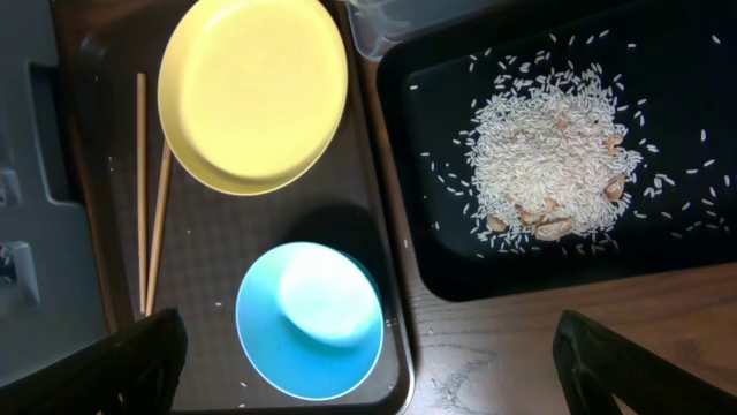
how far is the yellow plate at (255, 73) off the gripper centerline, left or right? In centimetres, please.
Left: 10.1 centimetres.
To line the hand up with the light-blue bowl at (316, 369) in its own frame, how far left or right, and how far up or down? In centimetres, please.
Left: 4.1 centimetres; down: 17.9 centimetres.
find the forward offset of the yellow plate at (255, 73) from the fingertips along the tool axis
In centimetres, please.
28.3 centimetres.
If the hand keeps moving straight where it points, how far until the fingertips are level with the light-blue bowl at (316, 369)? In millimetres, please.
151 millimetres.
